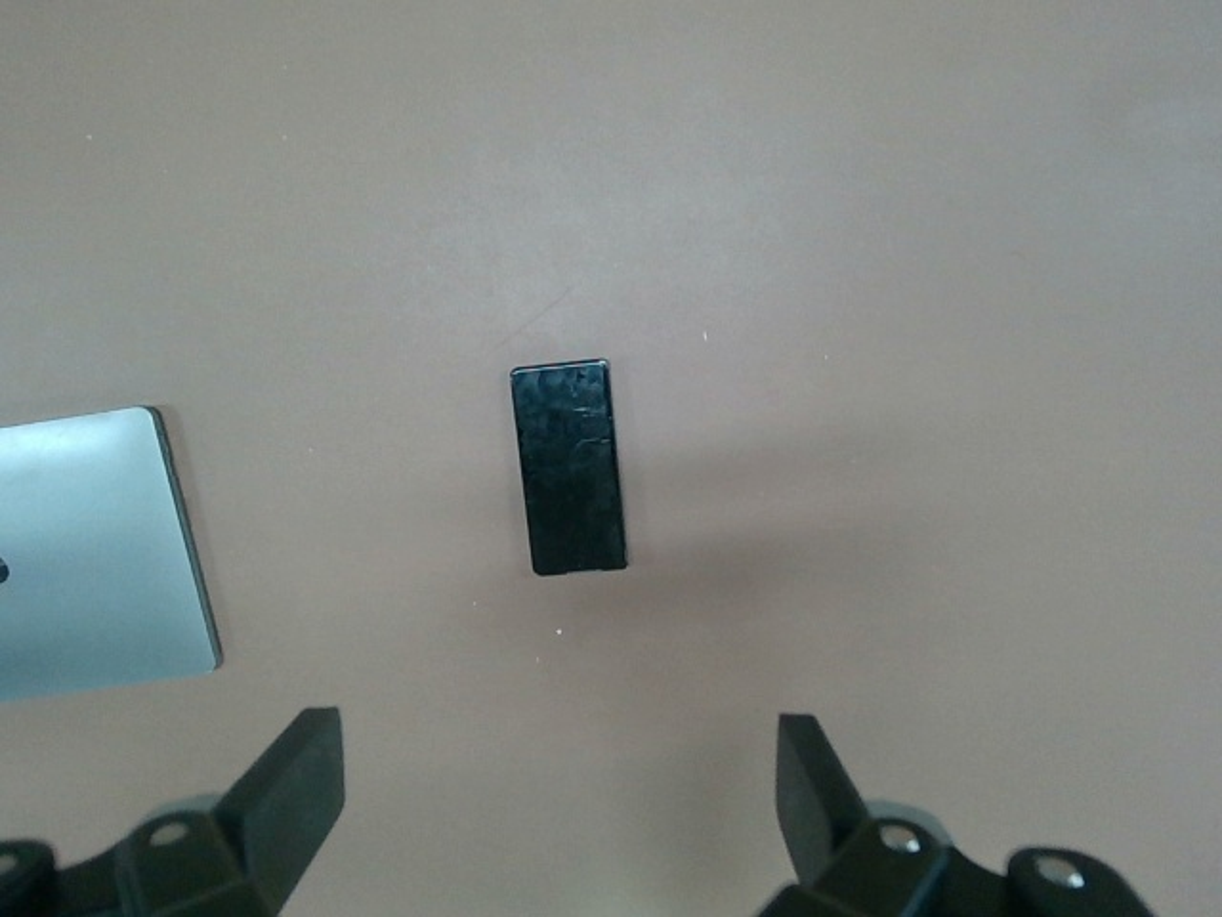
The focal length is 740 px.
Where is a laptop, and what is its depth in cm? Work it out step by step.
Location: (104, 600)
Edges: (75, 417), (111, 684)
Span in the image = √((111 − 75)² + (684 − 417)²) = 269 px
True span ≈ 21.1 cm
Depth = focal length × true span / span in the image = 740 × 21.1 / 269 = 58.0 cm
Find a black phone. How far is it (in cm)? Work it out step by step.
Location: (562, 400)
Edges: (558, 363), (582, 570)
Span in the image = √((582 − 558)² + (570 − 363)²) = 208 px
True span ≈ 15.6 cm
Depth = focal length × true span / span in the image = 740 × 15.6 / 208 = 55.5 cm
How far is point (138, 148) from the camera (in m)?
0.522
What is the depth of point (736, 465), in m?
0.553
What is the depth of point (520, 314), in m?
0.537
